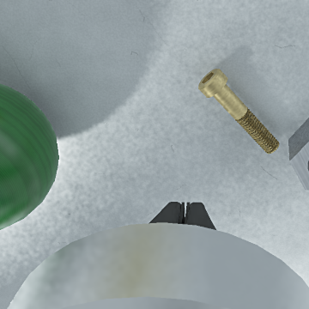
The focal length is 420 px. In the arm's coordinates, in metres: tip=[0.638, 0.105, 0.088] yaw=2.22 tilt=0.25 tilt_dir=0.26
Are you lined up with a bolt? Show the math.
Bolt: pixel (237, 109)
Spot straight below the gripper: (203, 133)
Error right in the image: about 0.016 m
Error up in the image: about 0.021 m
Image right, in the arm's axes = (cos(yaw), sin(yaw)) = (cos(2.22), sin(2.22)) = (-0.605, 0.797)
Image up, in the arm's axes = (-sin(yaw), cos(yaw)) = (-0.797, -0.605)
Move = error right * image right + error up * image up = 0.016 * (-0.605, 0.797) + 0.021 * (-0.797, -0.605) = (-0.026, 0.000) m
Target = tip + move = (0.638, 0.105) + (-0.026, 0.000) = (0.612, 0.105) m
Length of the move = sqrt((-0.026)^2 + 0.000^2) = 0.026 m
Lined up (within 0.02 m)? 0.026 >= 0.02, so no
